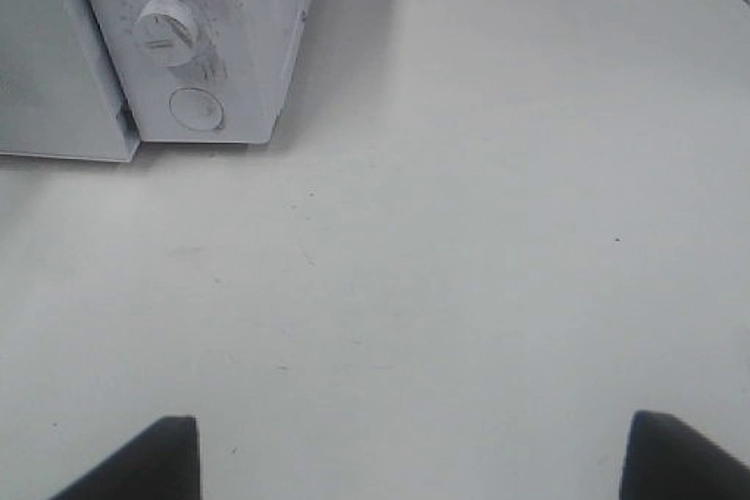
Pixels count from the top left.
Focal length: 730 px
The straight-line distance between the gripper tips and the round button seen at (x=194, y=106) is 0.432 meters.
